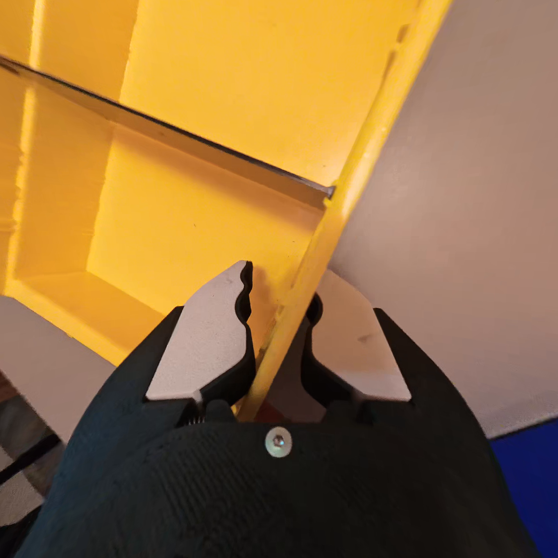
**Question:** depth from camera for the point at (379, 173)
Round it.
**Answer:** 6 inches

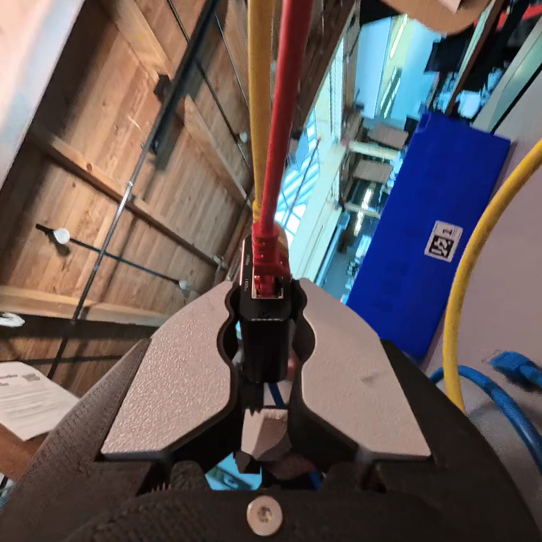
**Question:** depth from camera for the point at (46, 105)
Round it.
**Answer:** 97 inches

